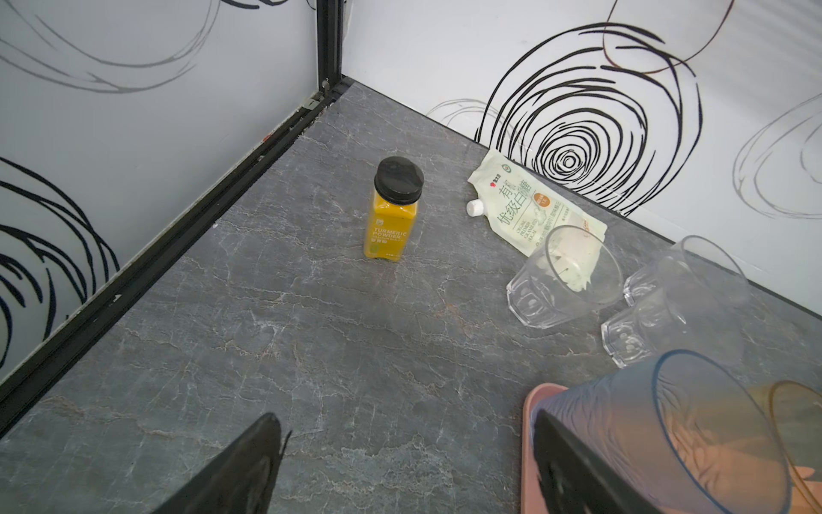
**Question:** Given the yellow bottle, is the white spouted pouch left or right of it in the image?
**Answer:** Right

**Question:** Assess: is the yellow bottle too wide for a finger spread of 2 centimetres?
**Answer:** Yes

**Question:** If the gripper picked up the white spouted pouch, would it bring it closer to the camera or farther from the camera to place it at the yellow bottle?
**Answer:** Closer

